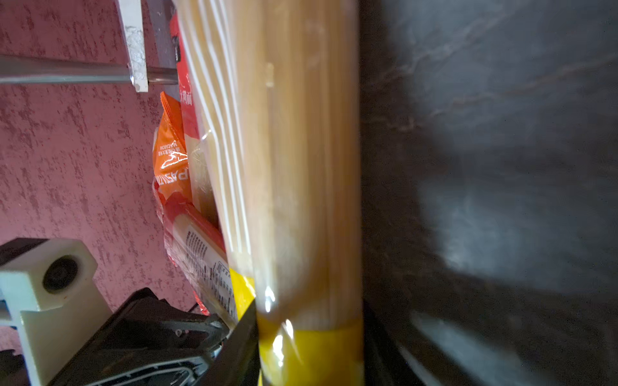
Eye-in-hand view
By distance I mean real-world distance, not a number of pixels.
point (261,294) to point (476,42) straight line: 0.09m
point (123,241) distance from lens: 0.61m
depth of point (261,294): 0.07m
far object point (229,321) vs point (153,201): Point (153,201)
